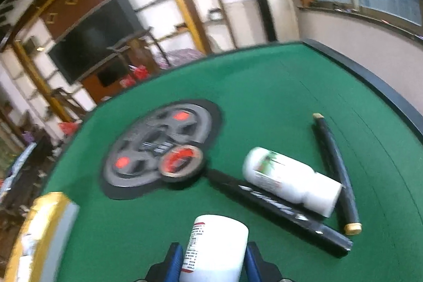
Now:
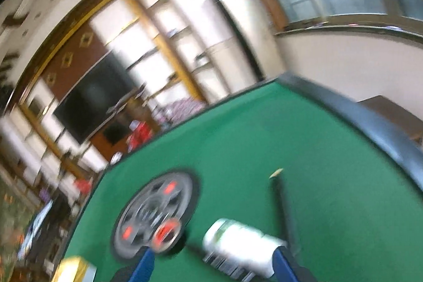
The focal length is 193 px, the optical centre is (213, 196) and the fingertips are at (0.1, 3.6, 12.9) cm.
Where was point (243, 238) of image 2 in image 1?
[296, 169]
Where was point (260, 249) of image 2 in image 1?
[317, 183]
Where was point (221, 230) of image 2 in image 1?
[269, 156]
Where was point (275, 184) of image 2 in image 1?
[317, 126]
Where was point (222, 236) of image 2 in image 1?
[270, 163]
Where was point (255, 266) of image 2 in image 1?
[313, 201]
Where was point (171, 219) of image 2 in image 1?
[186, 146]
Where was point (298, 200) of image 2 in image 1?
[341, 146]
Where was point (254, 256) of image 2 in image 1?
[312, 190]
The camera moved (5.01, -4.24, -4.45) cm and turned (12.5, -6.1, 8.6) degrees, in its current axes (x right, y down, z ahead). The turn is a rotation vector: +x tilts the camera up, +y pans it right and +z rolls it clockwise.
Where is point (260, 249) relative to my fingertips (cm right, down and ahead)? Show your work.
In image 1: (317, 183)
Lens distortion: too large to triangulate
Depth ≈ 16.3 cm
Right of the camera ≈ 4.2 cm
Down from the camera ≈ 4.7 cm
Offset = (right, down, depth) − fingertips = (4.2, 4.7, 16.3) − (0.1, 3.6, 12.9) = (4.1, 1.1, 3.4) cm
Is that point where the fingertips would close? no
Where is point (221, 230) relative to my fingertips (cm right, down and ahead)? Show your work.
In image 1: (269, 156)
Lens distortion: small
Without the rotation = (269, 156) rotated by (-12.5, 6.1, -8.6) degrees = (287, 188)
Disparity in x = 287 − 221 = 66 px
Pixels from centre = 287 − 213 = 74 px
Depth = (focal length × move right − pixels from centre × move ahead) / disparity = (193 × 5.01 − 74 × (-4.45)) / 66 = (966.93 − (-329.3)) / 66 = 1296.23 / 66 = 19.6 cm
Right of the camera = (x − centre x) × depth / focal length = (221 − 213) × 19.6 / 193 = 0.8 cm
Down from the camera = (y − centre y) × depth / focal length = (230 − 196) × 19.6 / 193 = 3.5 cm
Offset = (right, down, depth) − fingertips = (0.8, 3.5, 19.6) − (0.1, 3.6, 12.9) = (0.7, -0.1, 6.7) cm
Is that point where the fingertips would close? no
